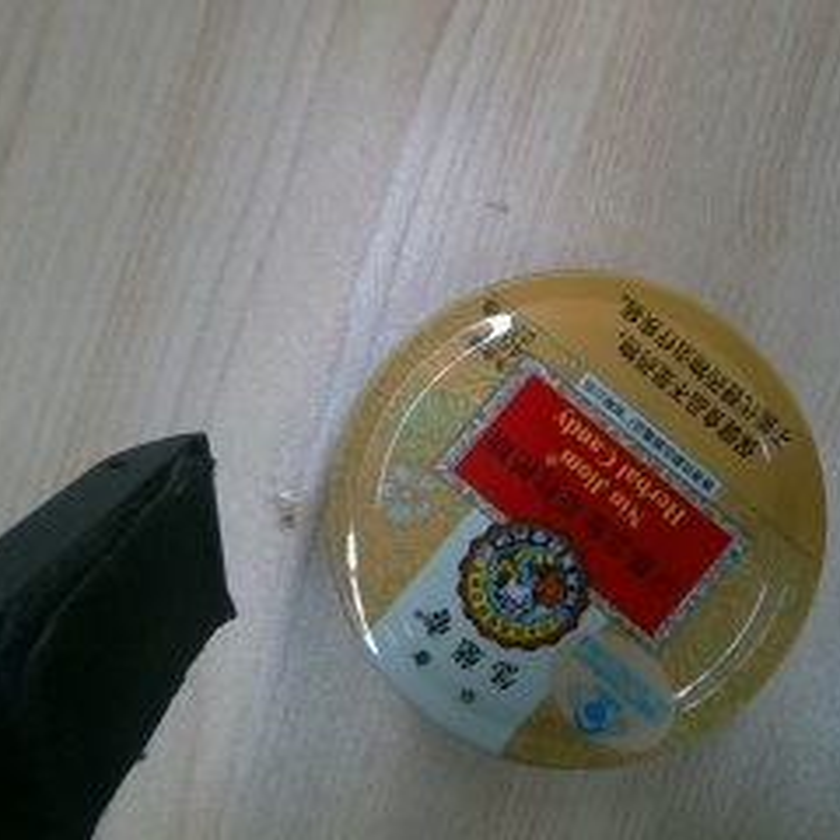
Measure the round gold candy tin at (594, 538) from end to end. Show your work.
Real size ≈ 6.8 cm
Opposite edges: (402, 346), (751, 695)
Apparent size = √((751 − 402)² + (695 − 346)²) = 494 px
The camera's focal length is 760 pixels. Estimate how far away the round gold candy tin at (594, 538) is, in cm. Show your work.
Distance from the camera = focal length × real size / apparent size = 760 × 6.8 / 494 = 10.5 cm
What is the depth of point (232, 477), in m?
0.130
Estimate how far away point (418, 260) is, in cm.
13.0
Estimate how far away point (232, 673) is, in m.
0.130
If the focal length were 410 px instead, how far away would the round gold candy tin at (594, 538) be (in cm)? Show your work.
Distance from the camera = focal length × real size / apparent size = 410 × 6.8 / 494 = 5.6 cm
